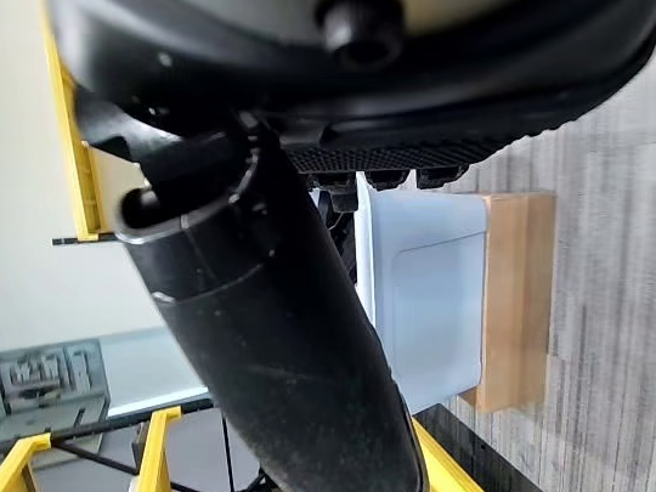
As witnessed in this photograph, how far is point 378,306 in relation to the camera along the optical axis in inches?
23.71

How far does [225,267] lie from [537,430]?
958mm

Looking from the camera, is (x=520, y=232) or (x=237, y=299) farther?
(x=520, y=232)

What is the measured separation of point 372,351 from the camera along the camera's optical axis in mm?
77

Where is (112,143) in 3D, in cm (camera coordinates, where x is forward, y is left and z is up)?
(6.2, 3.5, 1.6)

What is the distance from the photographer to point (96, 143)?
62mm

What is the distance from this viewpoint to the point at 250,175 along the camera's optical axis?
0.060 metres

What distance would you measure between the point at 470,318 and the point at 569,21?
714mm

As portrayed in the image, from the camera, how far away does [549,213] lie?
70.7cm

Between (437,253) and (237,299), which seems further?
(437,253)

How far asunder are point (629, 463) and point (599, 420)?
7.4 cm

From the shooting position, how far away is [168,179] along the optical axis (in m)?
0.062

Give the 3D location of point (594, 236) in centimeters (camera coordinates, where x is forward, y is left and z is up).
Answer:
(62.4, -46.2, 1.7)

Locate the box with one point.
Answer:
[436,297]

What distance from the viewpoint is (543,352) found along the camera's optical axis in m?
0.752

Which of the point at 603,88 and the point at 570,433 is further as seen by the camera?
the point at 570,433

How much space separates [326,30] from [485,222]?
69.8 cm

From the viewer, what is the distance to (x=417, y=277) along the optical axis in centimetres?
63.1
